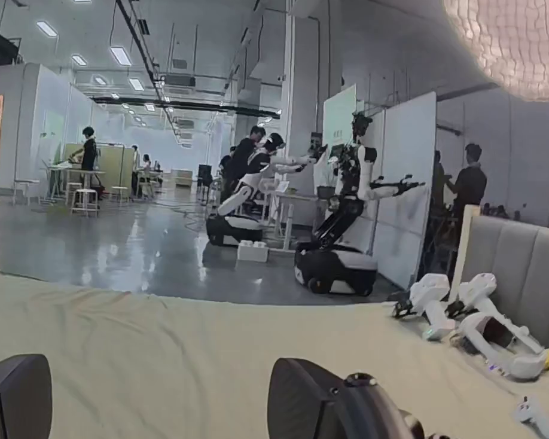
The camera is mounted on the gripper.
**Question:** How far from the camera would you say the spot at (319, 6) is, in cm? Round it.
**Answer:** 591 centimeters.

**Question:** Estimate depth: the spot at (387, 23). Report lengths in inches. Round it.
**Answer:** 258 inches.

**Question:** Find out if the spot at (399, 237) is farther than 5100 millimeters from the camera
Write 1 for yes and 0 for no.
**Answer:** 0

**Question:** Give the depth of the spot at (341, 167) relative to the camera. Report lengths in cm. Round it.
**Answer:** 295 centimeters.

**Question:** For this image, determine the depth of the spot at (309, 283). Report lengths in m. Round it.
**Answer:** 2.83 meters.

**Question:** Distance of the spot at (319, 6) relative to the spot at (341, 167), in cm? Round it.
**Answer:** 473 centimeters.

